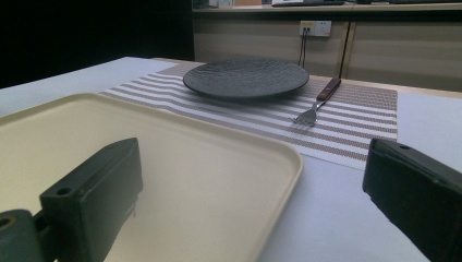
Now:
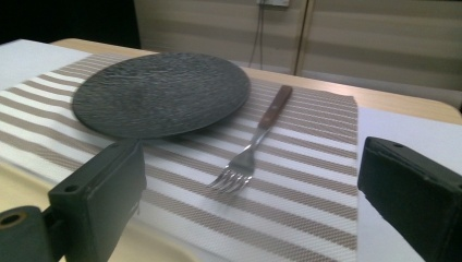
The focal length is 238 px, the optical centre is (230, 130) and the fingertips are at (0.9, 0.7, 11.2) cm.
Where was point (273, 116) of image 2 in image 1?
[327, 94]
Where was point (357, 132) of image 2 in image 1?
[397, 105]
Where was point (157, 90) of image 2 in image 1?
[236, 80]
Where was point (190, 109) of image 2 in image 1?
[264, 89]
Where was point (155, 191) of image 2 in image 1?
[250, 127]
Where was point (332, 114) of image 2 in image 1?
[375, 95]
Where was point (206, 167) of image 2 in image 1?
[282, 118]
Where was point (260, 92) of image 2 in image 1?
[314, 84]
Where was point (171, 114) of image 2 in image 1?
[251, 91]
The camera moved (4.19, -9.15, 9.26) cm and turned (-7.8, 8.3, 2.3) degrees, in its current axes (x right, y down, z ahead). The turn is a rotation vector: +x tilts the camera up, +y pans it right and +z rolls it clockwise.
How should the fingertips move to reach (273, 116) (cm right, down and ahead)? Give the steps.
In image 1: (327, 94)
Lens distortion: small
Without the rotation = (327, 94) rotated by (7.8, -8.3, -2.3) degrees = (289, 59)
Disparity in y = 59 − 116 = -57 px
Pixels from centre = 59 − 130 = -71 px
Depth = (focal length × move down − pixels from centre × move ahead) / disparity = (238 × (-9.15) − (-71) × 9.26) / (-57) = (-2177.7 − (-657.46)) / (-57) = -1520.24 / (-57) = 26.7 cm
Right of the camera = (x − centre x) × depth / focal length = (273 − 230) × 26.7 / 238 = 4.8 cm
Down from the camera = (y − centre y) × depth / focal length = (116 − 130) × 26.7 / 238 = -1.6 cm
From the fingertips = (right, down, depth) − fingertips = (4.8, -1.6, 26.7) − (0.9, 0.7, 11.2) = (3.9, -2.3, 15.5) cm
Between the fingers? no
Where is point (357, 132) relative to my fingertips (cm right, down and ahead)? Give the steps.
In image 1: (397, 105)
Lens distortion: small
Without the rotation = (397, 105) rotated by (7.8, -8.3, -2.3) degrees = (352, 69)
Disparity in y = 69 − 132 = -63 px
Pixels from centre = 69 − 130 = -61 px
Depth = (focal length × move down − pixels from centre × move ahead) / disparity = (238 × (-9.15) − (-61) × 9.26) / (-63) = (-2177.7 − (-564.86)) / (-63) = -1612.84 / (-63) = 25.6 cm
Right of the camera ≈ 13.8 cm
Down from the camera ≈ 0.2 cm
From the fingertips = (right, down, depth) − fingertips = (13.8, 0.2, 25.6) − (0.9, 0.7, 11.2) = (12.9, -0.5, 14.4) cm
Between the fingers? no
